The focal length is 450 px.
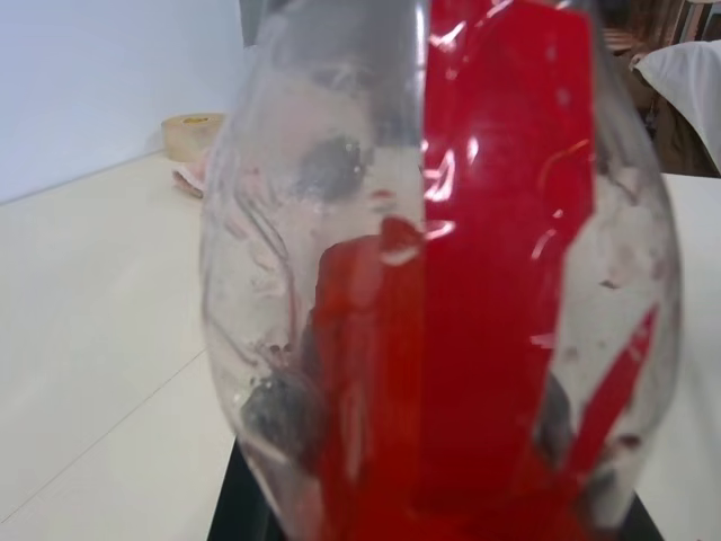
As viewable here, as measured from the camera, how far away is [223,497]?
0.061 meters

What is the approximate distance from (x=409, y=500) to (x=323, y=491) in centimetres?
3.4

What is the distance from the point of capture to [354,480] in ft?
0.255

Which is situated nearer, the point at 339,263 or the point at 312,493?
the point at 312,493

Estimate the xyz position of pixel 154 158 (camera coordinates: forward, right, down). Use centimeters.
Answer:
(70.0, -32.4, -18.1)

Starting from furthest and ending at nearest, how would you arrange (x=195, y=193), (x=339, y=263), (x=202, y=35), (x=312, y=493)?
(x=202, y=35) → (x=195, y=193) → (x=339, y=263) → (x=312, y=493)

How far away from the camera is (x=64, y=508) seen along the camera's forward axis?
0.667 feet

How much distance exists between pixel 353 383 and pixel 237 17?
951 millimetres

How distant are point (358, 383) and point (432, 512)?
0.107 ft

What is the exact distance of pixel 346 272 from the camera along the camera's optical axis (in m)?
0.123

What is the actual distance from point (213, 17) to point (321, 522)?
37.07 inches

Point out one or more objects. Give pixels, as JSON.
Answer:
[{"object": "bottle", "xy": [439, 283]}]

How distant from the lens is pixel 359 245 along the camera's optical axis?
131 mm

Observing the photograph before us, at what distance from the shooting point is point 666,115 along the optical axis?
1.175 m

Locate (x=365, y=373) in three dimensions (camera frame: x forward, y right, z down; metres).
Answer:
(0.089, 0.001, 0.020)

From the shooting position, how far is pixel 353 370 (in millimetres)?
89

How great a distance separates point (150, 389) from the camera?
0.887ft
